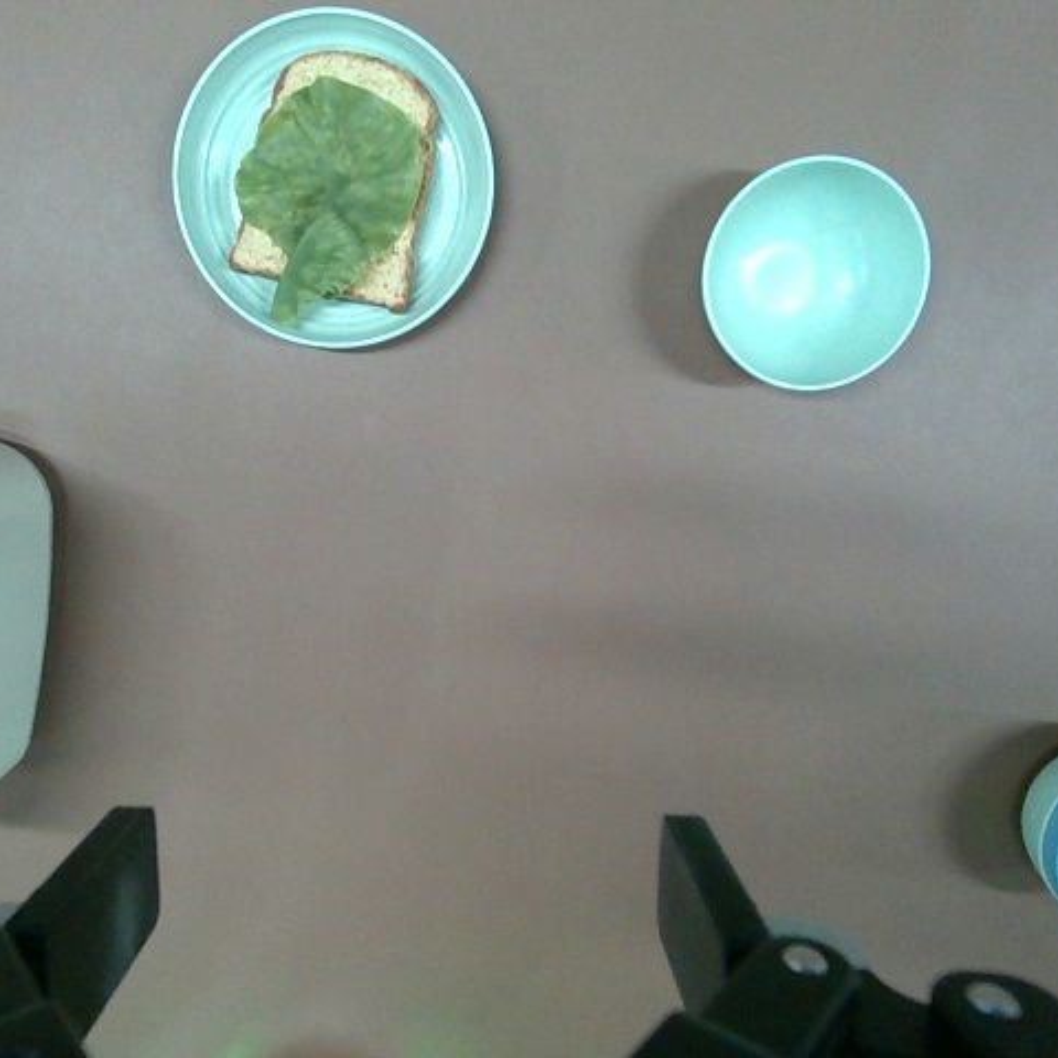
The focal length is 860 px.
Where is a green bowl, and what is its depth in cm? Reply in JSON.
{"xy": [816, 274], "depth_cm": 54.6}
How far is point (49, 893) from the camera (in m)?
0.119
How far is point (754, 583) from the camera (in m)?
0.600
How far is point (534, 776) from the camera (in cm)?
63.2
